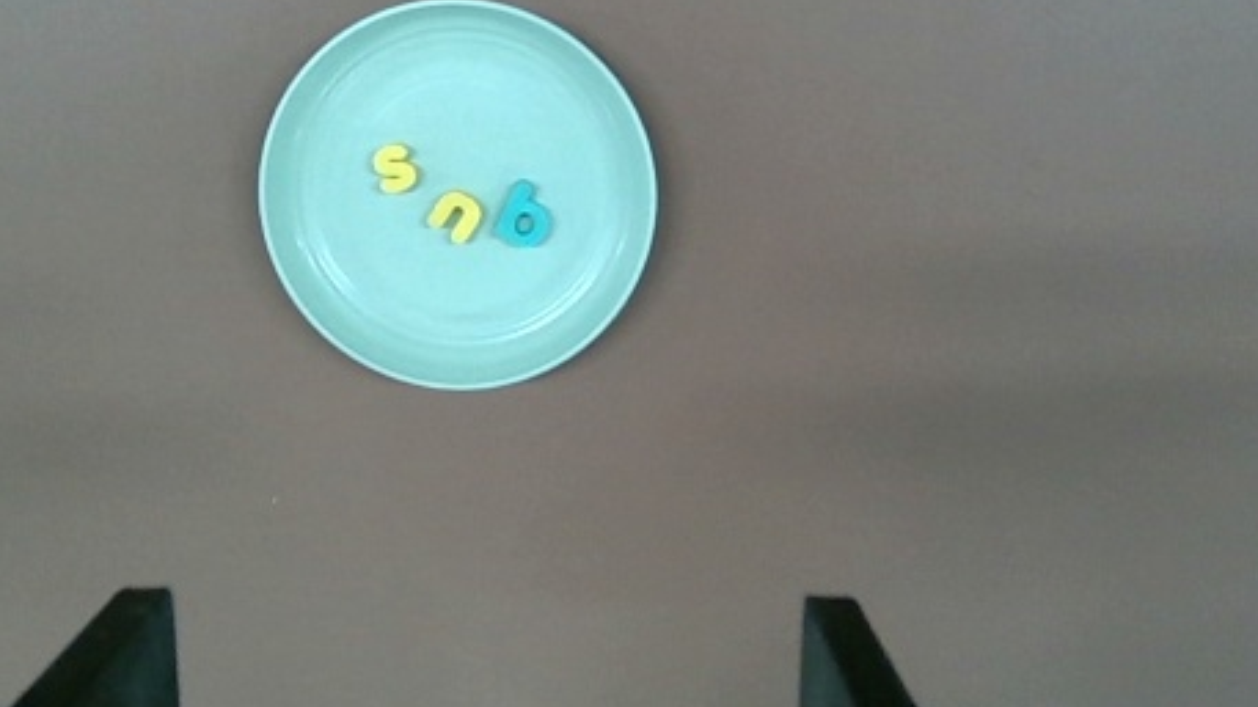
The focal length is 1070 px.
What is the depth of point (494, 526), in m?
0.60
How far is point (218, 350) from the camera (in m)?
0.58
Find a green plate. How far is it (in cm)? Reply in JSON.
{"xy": [328, 290], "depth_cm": 55.8}
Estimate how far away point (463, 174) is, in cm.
55.2
